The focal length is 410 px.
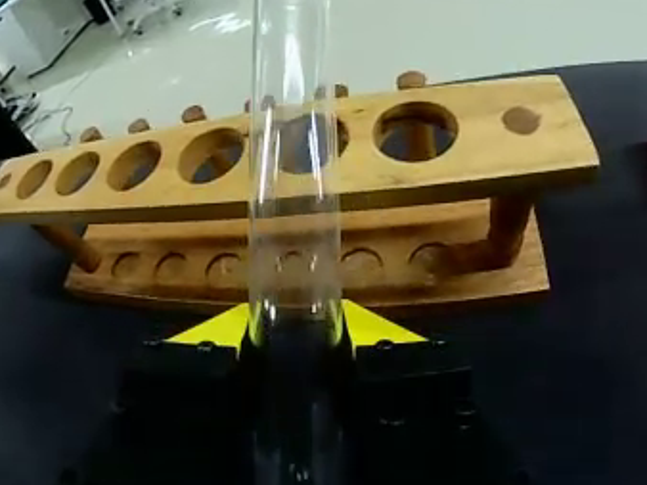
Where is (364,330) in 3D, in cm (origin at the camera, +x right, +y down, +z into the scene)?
(1.0, 2.1, 9.5)

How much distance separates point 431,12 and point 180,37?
5.075ft

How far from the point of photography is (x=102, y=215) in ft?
0.386

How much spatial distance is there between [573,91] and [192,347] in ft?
0.772

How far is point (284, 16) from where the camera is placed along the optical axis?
9.9cm

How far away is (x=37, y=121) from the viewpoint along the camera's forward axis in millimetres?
2149

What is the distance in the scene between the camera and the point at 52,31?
265.8 centimetres

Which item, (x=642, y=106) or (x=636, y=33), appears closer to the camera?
(x=642, y=106)

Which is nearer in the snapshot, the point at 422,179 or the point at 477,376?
the point at 422,179

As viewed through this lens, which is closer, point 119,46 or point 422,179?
point 422,179

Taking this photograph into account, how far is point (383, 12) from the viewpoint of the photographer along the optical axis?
1777 mm

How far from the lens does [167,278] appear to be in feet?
0.604

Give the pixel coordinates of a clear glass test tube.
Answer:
(295, 192)

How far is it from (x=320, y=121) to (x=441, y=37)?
70.14 inches

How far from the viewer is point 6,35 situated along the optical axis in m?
2.373

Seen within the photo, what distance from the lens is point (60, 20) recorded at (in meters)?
2.699

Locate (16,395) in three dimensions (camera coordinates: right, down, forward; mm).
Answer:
(-176, 103, 176)

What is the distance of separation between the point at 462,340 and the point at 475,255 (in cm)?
3.3
